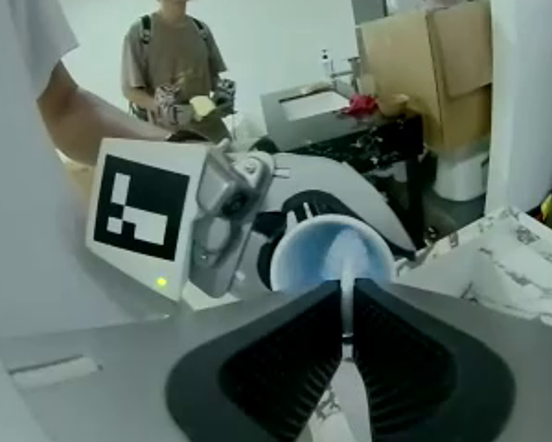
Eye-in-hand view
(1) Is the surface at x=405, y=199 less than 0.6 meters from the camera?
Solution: no
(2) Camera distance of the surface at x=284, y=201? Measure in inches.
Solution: 7.0 inches
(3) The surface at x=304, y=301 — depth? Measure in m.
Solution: 0.104 meters
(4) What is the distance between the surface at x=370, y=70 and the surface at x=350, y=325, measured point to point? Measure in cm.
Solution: 116.9 centimeters
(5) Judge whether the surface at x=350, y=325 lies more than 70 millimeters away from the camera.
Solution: yes
